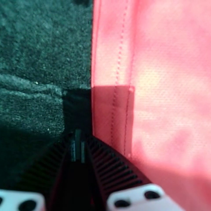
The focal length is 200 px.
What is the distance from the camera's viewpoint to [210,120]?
12.5 cm

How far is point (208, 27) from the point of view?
11.2 centimetres

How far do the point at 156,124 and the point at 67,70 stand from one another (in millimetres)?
61

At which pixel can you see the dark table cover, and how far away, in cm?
(14, 66), 11.0 cm

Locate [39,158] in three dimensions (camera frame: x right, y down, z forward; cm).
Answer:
(-3.0, 2.5, 9.2)

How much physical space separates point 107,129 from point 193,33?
0.071m

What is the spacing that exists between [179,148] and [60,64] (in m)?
0.088

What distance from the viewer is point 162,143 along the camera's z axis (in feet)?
0.407

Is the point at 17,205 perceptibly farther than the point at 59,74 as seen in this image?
No

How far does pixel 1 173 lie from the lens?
129mm

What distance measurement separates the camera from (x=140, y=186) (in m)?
0.082

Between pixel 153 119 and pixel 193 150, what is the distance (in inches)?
1.34

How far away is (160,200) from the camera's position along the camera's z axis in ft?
0.251

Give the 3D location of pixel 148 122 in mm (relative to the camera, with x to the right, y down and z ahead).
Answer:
(25, 10, 120)

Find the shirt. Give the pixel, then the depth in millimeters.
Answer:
(172,88), 115 millimeters

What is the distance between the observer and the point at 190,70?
0.116 metres

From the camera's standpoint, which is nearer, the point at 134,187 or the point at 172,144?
the point at 134,187

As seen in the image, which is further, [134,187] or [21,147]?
[21,147]

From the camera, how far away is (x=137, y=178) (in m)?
0.088
